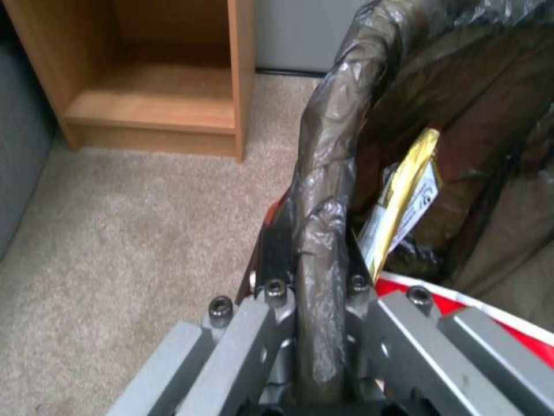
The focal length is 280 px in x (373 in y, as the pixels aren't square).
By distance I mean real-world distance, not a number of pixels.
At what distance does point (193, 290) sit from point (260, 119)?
0.416m

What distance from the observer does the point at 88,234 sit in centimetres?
54.5

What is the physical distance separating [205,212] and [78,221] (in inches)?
9.70

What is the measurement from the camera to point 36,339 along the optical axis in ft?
1.431

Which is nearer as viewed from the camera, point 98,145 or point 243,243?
point 243,243

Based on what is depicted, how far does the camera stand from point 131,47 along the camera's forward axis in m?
0.813

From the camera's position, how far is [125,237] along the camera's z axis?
0.549m

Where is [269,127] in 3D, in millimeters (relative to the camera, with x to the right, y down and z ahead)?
(-24, -165, 758)

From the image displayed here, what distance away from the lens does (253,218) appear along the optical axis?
1.941ft

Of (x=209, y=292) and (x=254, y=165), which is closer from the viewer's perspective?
(x=209, y=292)

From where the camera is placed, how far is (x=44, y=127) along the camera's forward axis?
24.61 inches

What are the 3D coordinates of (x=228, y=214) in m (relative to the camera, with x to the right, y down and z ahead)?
(-0.102, 0.005, 0.594)

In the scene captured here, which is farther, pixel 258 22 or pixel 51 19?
pixel 258 22

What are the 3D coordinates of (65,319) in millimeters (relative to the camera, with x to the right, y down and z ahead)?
(-343, 131, 456)

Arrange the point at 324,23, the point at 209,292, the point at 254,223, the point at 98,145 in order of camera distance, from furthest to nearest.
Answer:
the point at 324,23 > the point at 98,145 > the point at 254,223 > the point at 209,292

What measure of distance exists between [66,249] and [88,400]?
229 mm

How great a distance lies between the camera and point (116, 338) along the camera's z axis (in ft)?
1.463

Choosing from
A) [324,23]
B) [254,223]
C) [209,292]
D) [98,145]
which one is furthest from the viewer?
[324,23]

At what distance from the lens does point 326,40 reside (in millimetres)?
845

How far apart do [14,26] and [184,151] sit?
0.340 meters

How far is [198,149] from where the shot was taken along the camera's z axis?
0.684 meters

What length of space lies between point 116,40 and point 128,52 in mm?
55

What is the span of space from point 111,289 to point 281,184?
369 mm
